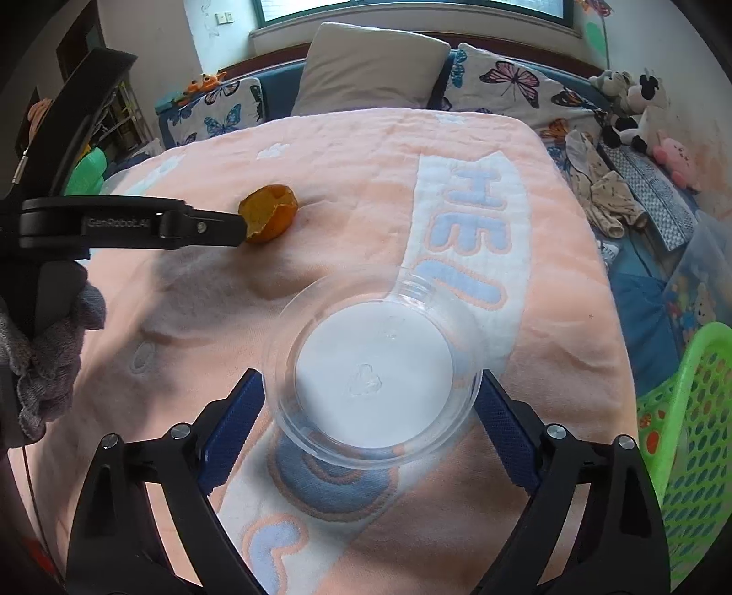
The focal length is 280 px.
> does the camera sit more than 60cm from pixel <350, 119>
no
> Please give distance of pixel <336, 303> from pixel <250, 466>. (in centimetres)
9.5cm
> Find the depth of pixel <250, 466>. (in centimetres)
10.3cm
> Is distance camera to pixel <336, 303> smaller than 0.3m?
yes
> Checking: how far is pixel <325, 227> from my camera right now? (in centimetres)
18.8cm
